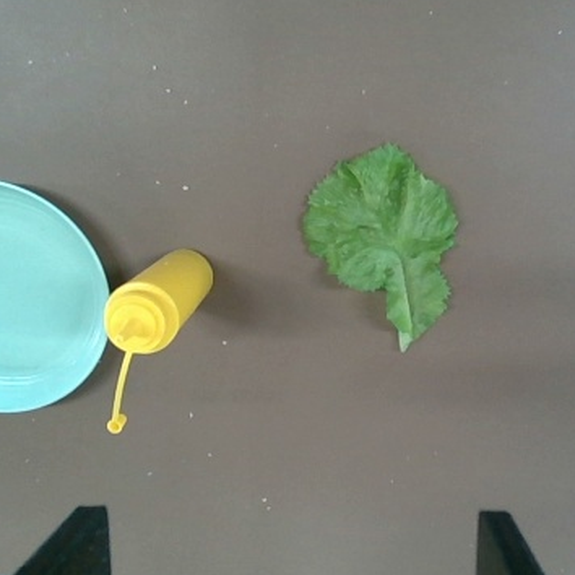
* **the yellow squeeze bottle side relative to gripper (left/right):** Left.
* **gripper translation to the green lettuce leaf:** 5 centimeters to the right, 8 centimeters up, 36 centimeters forward.
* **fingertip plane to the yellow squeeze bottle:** 23 centimeters.
